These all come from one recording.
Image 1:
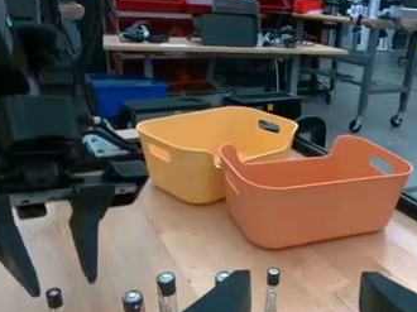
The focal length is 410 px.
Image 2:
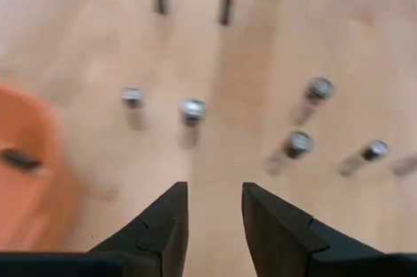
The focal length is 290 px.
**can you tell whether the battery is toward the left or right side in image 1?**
left

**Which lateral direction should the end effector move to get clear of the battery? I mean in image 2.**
left

